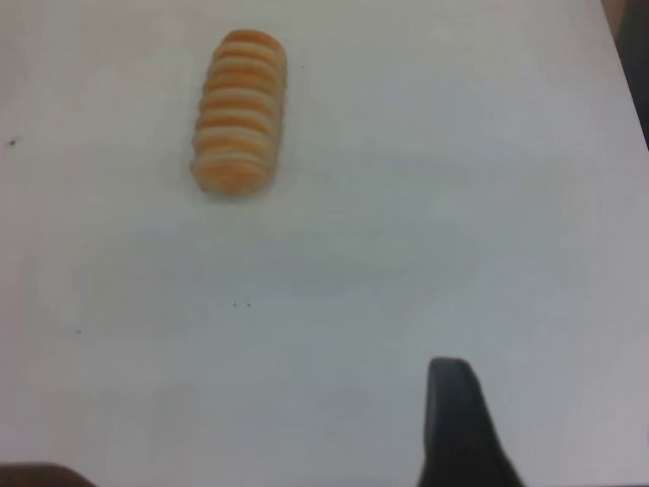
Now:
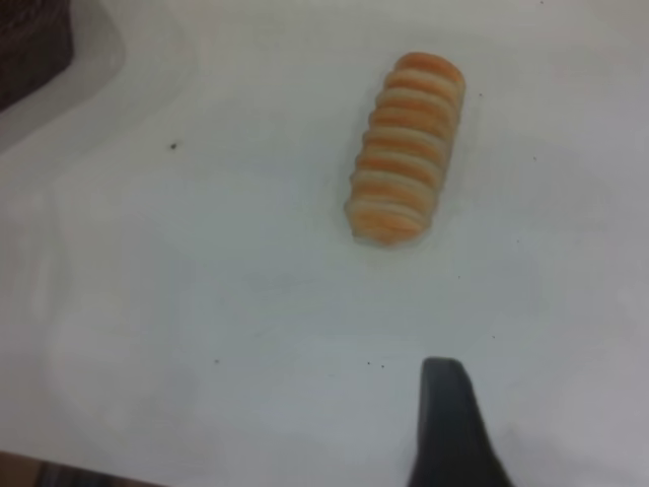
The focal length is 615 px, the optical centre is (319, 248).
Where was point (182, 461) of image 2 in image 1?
[53, 435]
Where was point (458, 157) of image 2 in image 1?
[291, 119]
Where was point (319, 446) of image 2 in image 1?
[197, 391]
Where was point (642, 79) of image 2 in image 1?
[433, 42]
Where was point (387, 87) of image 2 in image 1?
[216, 59]
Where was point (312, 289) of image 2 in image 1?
[172, 250]
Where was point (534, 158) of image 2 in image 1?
[356, 113]
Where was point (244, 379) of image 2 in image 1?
[112, 344]
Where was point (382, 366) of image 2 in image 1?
[249, 307]
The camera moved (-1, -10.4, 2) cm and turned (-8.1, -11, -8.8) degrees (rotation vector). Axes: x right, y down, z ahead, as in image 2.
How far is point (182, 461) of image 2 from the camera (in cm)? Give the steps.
Same point in image 1: (53, 435)
Lens distortion: small
Corrected for the turn = (53, 435) rotated by (8.1, 11, 8.8) degrees = (172, 305)
Parallax in y = 305 - 461 = -156 px
Pixels from centre = 305 - 248 = 57 px
Depth = (focal length · move down - pixels from centre · move ahead) / parallax = (615 · (-10.4) - 57 · 2) / (-156) = (-6396 - 114) / (-156) = -6510 / (-156) = 41.7 cm
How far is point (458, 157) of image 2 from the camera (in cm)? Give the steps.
Same point in image 1: (291, 119)
Lens distortion: small
Corrected for the turn = (291, 119) rotated by (8.1, 11, 8.8) degrees = (439, 29)
Parallax in y = 29 - 157 = -128 px
Pixels from centre = 29 - 248 = -219 px
Depth = (focal length · move down - pixels from centre · move ahead) / parallax = (615 · (-10.4) - (-219) · 2) / (-128) = (-6396 - (-438)) / (-128) = -5958 / (-128) = 46.5 cm
